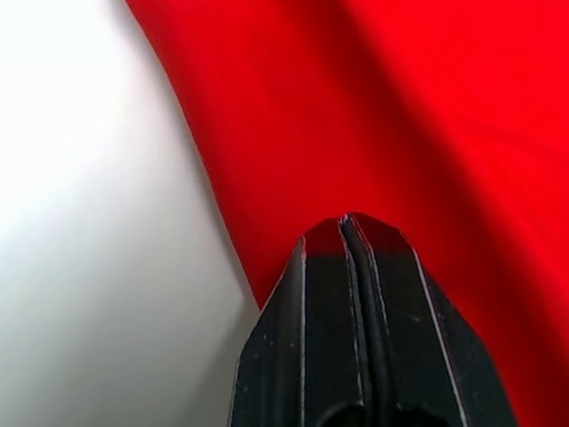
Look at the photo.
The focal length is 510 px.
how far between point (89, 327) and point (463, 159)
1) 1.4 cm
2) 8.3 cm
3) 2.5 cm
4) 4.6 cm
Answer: 2)
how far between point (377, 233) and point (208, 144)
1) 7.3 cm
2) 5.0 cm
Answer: 2)
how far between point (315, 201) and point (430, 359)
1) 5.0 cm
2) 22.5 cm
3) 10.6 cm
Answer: 1)
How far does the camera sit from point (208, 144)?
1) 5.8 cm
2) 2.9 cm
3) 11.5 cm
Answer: 3)
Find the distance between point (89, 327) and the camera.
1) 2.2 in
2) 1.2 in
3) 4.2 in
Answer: 3)
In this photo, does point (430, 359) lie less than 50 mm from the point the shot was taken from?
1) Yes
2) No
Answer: 2)
